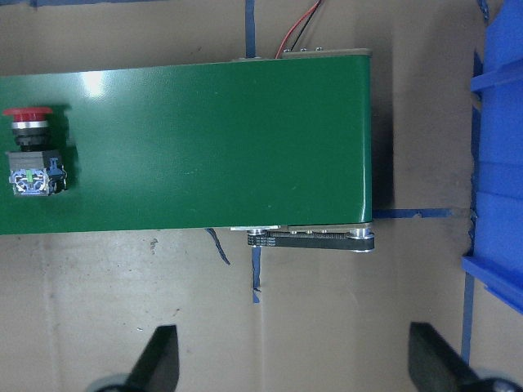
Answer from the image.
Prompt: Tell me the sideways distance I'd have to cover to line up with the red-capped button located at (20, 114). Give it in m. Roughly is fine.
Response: Left by 0.23 m

